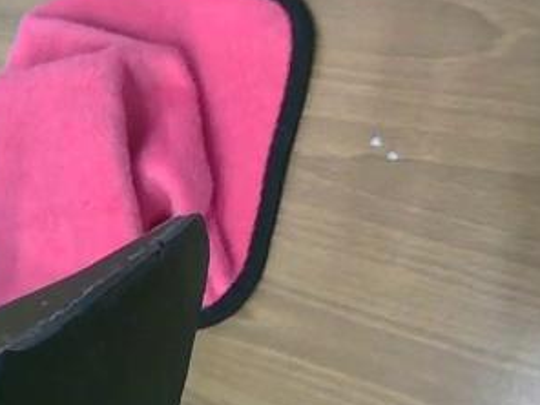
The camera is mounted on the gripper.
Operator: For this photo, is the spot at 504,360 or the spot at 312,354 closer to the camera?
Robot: The spot at 504,360.
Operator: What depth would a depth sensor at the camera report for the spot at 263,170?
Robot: 34.2 centimetres.
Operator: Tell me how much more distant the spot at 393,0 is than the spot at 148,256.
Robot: 20.2 centimetres.
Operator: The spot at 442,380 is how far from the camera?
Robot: 28.8 centimetres.
